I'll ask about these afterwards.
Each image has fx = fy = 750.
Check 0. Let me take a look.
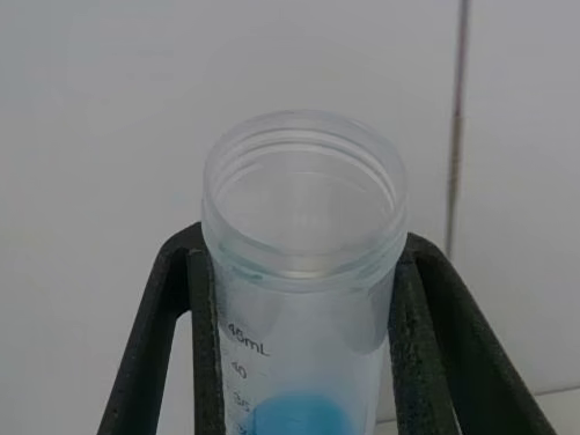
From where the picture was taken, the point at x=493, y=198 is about 36.9 centimeters away.
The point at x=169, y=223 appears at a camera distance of 34.8 centimeters.
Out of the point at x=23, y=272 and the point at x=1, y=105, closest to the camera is the point at x=1, y=105.
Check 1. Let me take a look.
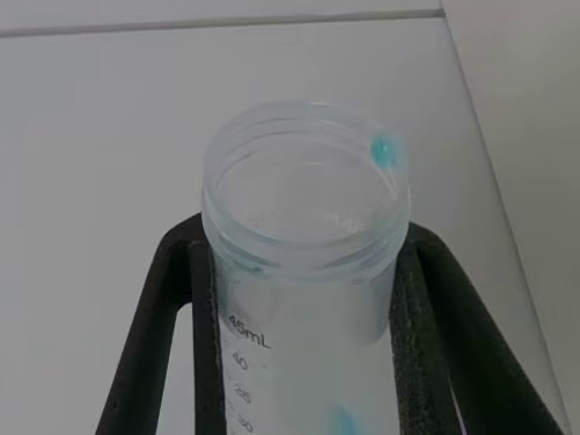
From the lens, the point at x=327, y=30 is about 42.6 centimeters away.
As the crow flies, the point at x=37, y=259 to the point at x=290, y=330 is 25.0 centimeters.
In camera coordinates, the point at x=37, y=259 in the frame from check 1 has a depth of 33.8 centimeters.
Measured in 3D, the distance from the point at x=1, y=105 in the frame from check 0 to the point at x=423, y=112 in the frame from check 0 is 18.0 centimeters.
